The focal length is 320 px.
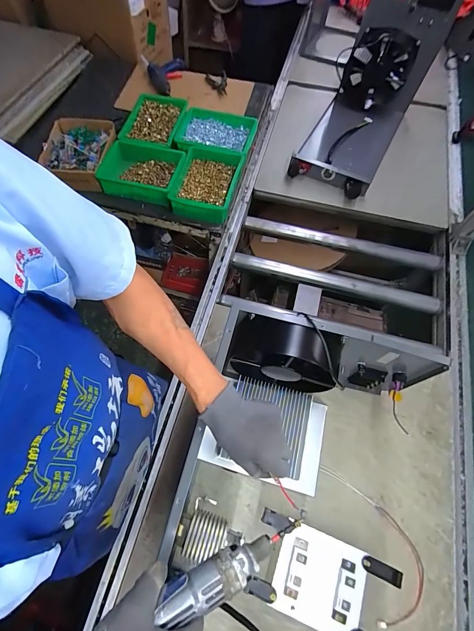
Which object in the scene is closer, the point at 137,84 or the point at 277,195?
the point at 277,195

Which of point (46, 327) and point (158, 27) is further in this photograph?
point (158, 27)

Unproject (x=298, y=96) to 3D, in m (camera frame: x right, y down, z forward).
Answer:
(0.229, -0.866, 1.347)

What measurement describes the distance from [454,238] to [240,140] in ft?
2.322

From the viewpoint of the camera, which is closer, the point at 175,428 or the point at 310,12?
the point at 175,428

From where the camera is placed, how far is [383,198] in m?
1.247

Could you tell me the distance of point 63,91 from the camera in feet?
3.967

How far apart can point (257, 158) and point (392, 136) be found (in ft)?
1.664

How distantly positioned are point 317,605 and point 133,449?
41.8cm

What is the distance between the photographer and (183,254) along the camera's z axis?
4.298 ft

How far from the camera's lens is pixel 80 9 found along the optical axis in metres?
1.206

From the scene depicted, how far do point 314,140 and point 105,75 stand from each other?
93.2 cm

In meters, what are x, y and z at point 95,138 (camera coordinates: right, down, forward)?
(-0.463, -0.569, 1.003)

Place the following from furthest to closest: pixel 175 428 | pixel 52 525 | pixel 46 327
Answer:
1. pixel 175 428
2. pixel 52 525
3. pixel 46 327

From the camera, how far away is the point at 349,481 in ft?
2.304

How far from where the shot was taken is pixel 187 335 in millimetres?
452

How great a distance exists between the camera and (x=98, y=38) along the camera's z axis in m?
1.268

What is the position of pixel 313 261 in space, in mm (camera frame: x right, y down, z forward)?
(271, -197, 1238)

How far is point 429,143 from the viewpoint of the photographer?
123.1 centimetres

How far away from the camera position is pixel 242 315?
24.04 inches

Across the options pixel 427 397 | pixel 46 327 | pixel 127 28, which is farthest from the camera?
pixel 127 28

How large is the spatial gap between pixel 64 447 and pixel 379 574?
0.603 meters

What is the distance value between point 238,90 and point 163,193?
23.13 inches
